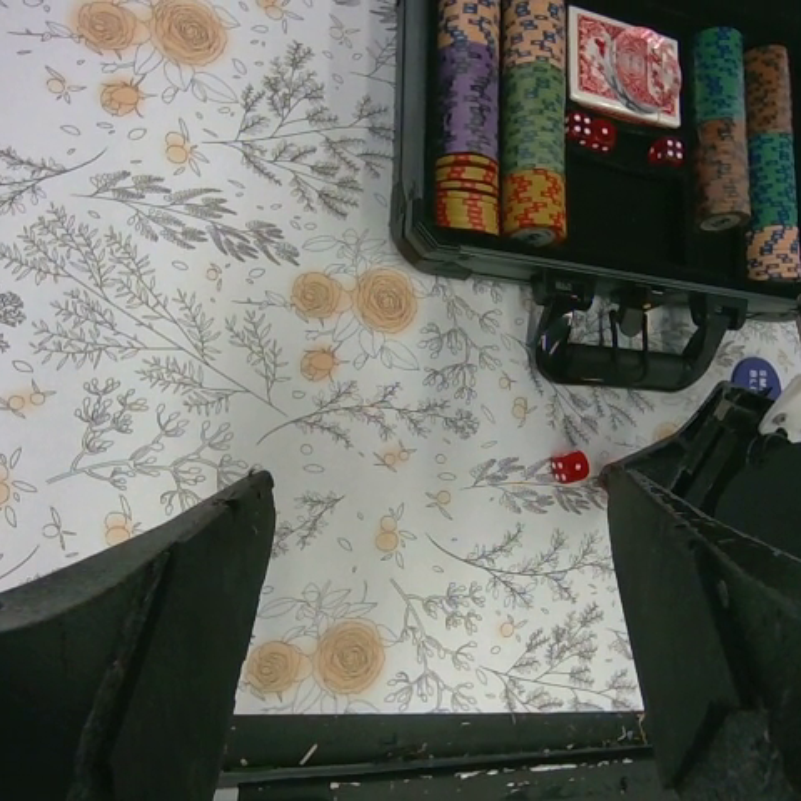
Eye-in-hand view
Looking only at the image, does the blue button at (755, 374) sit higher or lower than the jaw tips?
higher
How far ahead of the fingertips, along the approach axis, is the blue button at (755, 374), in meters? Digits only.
0.251
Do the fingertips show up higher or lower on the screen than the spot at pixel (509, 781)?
higher
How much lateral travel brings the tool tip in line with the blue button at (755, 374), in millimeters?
right 235
